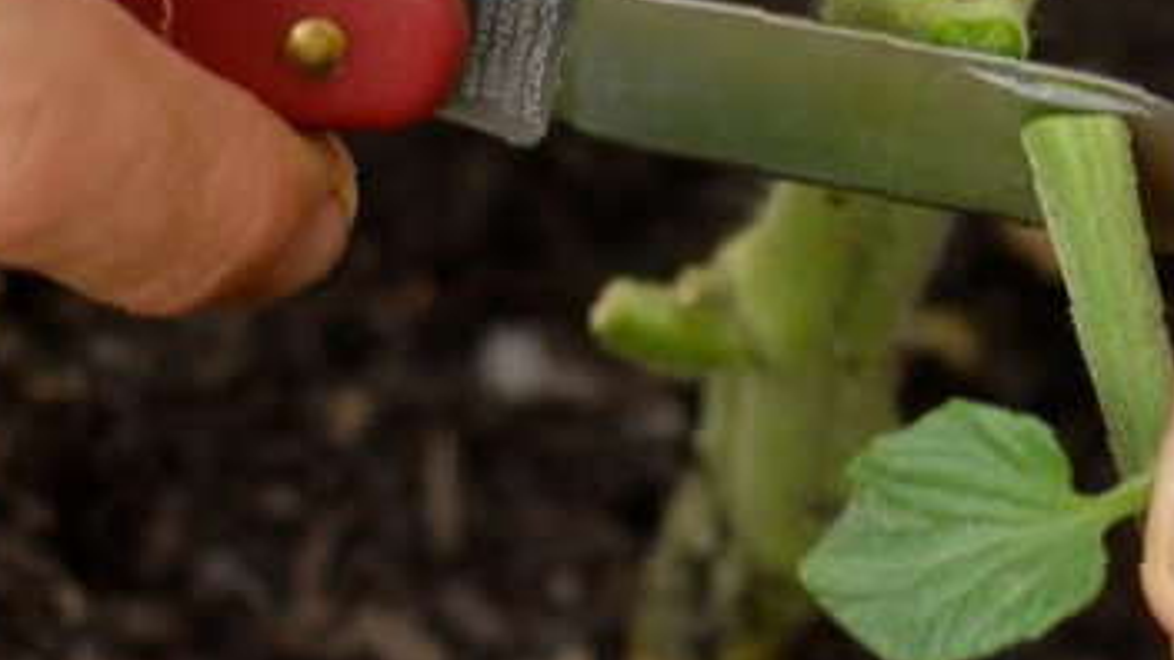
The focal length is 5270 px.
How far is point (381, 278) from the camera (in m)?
0.651
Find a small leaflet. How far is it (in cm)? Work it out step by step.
Position in the image: (962, 538)
Edge pixels: (815, 598), (1135, 485)
Apparent size = sqrt((1135 - 815)^2 + (598 - 485)^2) = 339 px
Real size: about 2.7 cm
Distance = focal length * real size / apparent size = 5270 * 2.7 / 339 = 42.0 cm
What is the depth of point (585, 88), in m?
0.473
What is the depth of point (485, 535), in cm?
62.2
